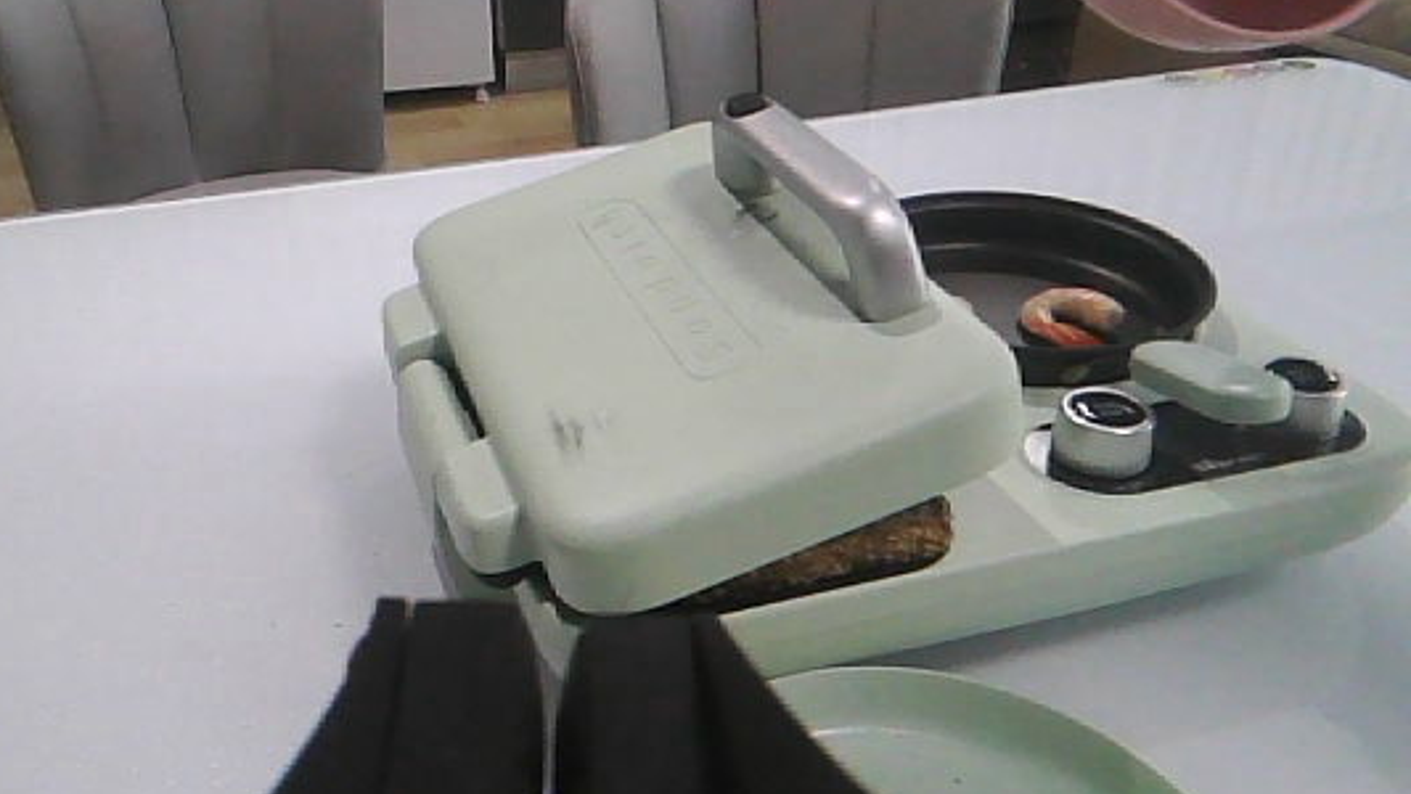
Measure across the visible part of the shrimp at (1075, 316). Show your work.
Actual span ≈ 4.3 cm
Endpoints: (1020, 316), (1123, 316)
Span in the image = 1123 - 1020 = 103 px
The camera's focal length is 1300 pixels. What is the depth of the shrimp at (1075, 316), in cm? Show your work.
Depth = focal length × actual span / span in the image = 1300 × 4.3 / 103 = 54.3 cm
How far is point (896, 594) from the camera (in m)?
0.43
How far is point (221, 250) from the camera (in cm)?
81.6
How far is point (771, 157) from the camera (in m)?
0.48
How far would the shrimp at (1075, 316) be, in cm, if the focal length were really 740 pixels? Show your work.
Depth = focal length × actual span / span in the image = 740 × 4.3 / 103 = 30.9 cm
